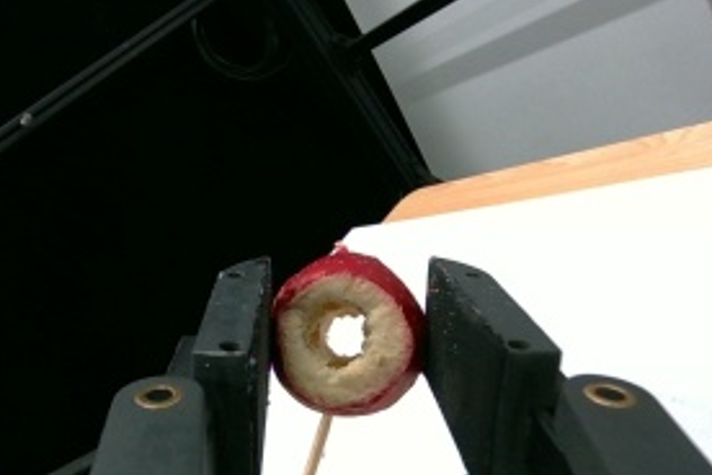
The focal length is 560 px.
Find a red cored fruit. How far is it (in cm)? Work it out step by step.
Location: (344, 287)
Opposite edges: (289, 280), (402, 393)
Apparent size = √((402 − 289)² + (393 − 280)²) = 160 px
Actual size ≈ 2.6 cm
Distance = focal length × actual size ÷ apparent size = 560 × 2.6 ÷ 160 = 9.1 cm
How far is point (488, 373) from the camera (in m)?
0.074
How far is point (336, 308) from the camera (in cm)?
9.1
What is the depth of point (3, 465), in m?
1.174
